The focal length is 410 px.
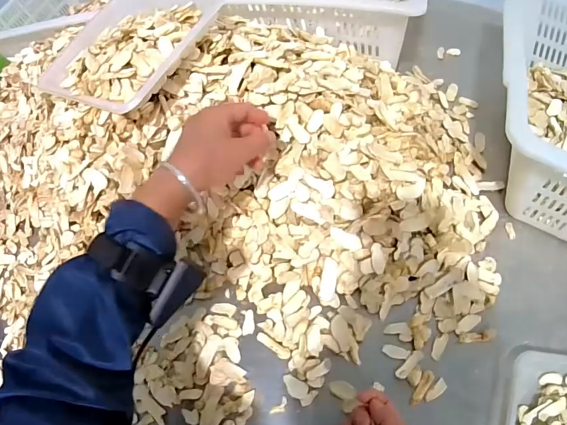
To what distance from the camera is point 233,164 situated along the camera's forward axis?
1.265ft

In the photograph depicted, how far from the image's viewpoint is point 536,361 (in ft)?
1.321

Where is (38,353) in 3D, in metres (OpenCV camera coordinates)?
(-0.189, 0.108, 0.263)

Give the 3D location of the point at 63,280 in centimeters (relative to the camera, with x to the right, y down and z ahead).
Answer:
(-18.3, 5.5, 30.2)

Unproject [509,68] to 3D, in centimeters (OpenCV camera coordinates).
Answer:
(28.2, -17.9, 42.4)

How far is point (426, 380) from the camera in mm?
439

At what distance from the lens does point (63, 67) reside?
550mm

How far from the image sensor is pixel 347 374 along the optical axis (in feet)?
1.503

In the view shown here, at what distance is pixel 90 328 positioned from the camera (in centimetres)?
29.8

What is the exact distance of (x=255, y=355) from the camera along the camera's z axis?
48.4cm

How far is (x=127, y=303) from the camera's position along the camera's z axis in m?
0.325

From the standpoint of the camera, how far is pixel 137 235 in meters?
0.334
